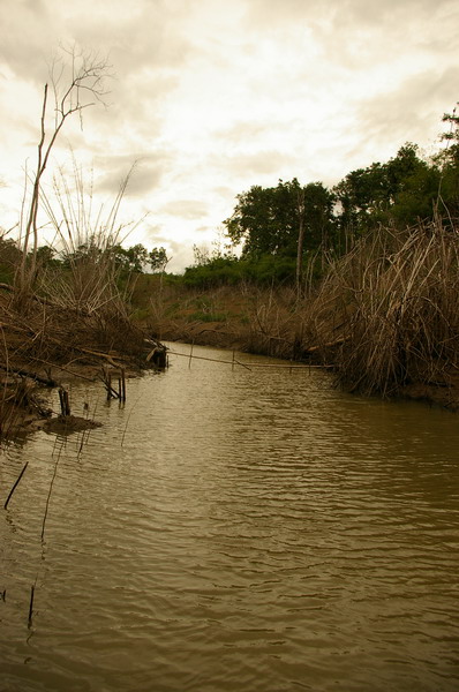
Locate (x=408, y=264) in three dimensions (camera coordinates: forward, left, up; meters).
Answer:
(8.42, -2.80, 1.27)

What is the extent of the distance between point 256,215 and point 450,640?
107 feet

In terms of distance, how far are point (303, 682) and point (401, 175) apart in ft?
98.8

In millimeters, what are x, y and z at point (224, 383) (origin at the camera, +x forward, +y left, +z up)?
(9438, 91, -655)

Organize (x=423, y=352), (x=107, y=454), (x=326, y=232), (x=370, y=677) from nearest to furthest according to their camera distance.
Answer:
(x=370, y=677)
(x=107, y=454)
(x=423, y=352)
(x=326, y=232)

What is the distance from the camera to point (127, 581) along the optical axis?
2.23 meters

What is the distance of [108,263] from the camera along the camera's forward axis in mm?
10195

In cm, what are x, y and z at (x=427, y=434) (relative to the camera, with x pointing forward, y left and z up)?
(566, -208, -93)

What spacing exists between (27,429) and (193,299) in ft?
76.2

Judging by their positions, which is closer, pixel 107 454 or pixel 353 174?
pixel 107 454

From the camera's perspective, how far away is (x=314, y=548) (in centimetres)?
267

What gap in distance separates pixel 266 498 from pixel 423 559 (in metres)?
1.04

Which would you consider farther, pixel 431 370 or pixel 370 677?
pixel 431 370

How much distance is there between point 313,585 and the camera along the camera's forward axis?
2.29 m

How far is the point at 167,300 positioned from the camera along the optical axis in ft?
95.1

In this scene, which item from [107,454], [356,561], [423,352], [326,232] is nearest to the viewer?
[356,561]

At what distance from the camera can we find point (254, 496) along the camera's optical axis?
11.2 ft

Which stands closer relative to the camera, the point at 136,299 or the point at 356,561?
the point at 356,561

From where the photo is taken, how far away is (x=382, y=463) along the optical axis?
443cm

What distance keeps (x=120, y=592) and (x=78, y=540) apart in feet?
1.69

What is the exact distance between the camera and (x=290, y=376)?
1092 cm

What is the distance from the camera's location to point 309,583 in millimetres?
2312

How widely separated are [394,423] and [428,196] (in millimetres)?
15301
